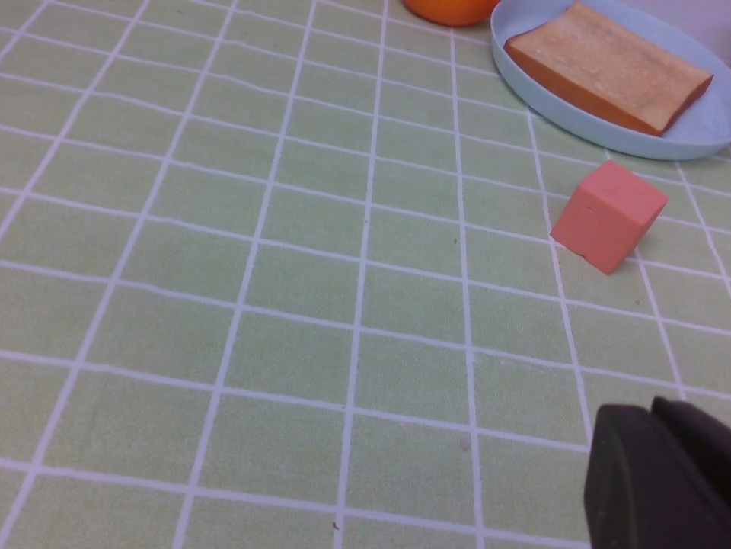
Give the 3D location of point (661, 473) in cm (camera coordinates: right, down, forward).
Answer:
(4.1, 2.7, 9.4)

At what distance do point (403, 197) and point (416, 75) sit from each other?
0.134m

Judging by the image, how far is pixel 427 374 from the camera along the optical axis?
28.0 cm

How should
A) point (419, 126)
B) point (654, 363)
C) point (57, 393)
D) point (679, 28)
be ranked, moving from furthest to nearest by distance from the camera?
point (679, 28) → point (419, 126) → point (654, 363) → point (57, 393)

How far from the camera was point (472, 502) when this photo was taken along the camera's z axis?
24.3 centimetres

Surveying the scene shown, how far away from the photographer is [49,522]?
8.09 inches

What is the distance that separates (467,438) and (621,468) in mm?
167

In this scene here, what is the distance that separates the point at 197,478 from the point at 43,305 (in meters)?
0.092

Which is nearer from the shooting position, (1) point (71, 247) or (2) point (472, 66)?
(1) point (71, 247)

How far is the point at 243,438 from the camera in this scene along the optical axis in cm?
24.0

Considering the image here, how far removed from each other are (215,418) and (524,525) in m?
0.115

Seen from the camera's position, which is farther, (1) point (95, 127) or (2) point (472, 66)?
(2) point (472, 66)

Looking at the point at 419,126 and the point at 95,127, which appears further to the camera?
the point at 419,126

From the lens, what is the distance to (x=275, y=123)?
0.385 meters

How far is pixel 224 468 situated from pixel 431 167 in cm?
22.1

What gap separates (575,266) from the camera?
354 millimetres

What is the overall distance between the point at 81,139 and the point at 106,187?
0.038 metres

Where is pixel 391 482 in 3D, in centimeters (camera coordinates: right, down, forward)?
(0.9, 7.3, 24.2)

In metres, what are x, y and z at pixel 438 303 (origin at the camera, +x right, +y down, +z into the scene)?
(0.034, 0.013, 0.312)

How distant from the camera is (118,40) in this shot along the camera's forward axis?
406mm

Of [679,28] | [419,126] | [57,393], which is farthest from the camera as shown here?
[679,28]

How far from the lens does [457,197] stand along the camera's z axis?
376mm

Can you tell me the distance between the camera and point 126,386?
24.4 cm
